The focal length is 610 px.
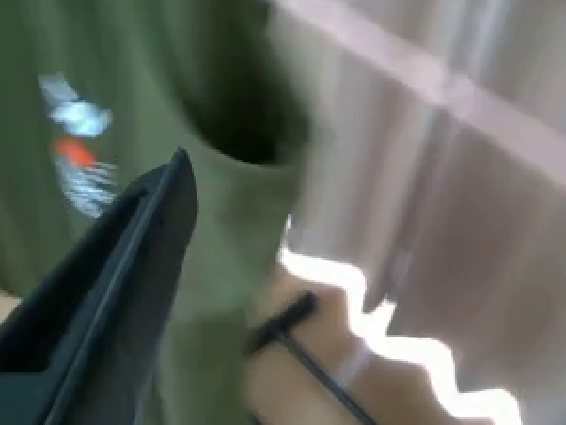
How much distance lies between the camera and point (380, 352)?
1.192m

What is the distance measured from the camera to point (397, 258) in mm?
1129

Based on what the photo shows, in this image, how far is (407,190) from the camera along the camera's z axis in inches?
39.44

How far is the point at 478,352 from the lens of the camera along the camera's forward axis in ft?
3.685

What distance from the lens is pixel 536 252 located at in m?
0.876

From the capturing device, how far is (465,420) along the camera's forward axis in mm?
1107

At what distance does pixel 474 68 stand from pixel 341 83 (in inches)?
9.61

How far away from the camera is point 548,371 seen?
3.335 ft

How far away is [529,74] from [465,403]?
2.220 feet

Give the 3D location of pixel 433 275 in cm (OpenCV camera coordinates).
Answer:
(27.1, 11.3, 108.4)

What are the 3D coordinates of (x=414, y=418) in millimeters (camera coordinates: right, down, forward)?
(243, 380, 1113)

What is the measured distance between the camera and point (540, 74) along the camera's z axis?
0.707 metres

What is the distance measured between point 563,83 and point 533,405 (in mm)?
670

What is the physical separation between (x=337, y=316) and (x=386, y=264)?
15.8cm

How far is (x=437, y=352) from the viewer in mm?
1205

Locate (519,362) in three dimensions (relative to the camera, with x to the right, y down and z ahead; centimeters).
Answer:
(42.1, 26.7, 105.0)
